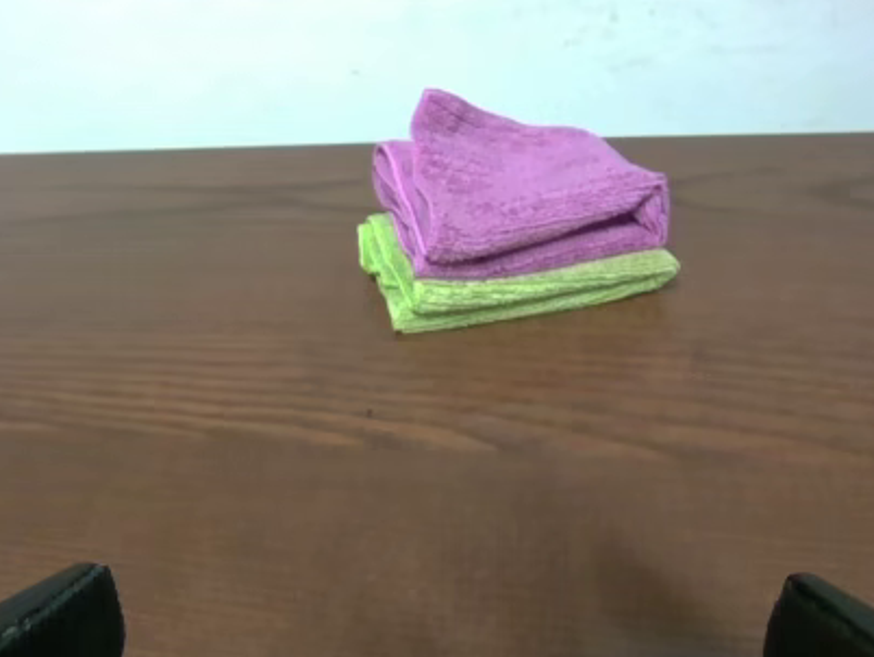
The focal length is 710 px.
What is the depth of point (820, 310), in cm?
37.6
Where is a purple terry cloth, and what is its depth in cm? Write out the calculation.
Location: (516, 201)
Opposite edges: (375, 183), (666, 183)
Apparent size = 666 − 375 = 291 px
Real size ≈ 15.9 cm
Distance = focal length × real size / apparent size = 710 × 15.9 / 291 = 38.8 cm
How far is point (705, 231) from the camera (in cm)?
45.0
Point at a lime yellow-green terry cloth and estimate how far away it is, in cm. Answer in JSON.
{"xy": [435, 303], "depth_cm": 37.0}
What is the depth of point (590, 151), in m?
0.399
